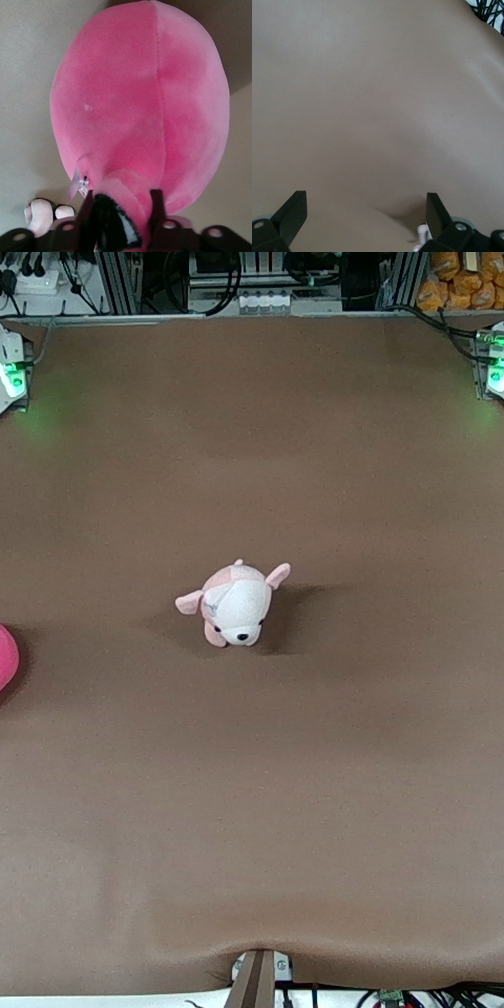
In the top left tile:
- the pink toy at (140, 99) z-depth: 14.5 centimetres
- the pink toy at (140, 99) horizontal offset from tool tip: 1.0 centimetres right
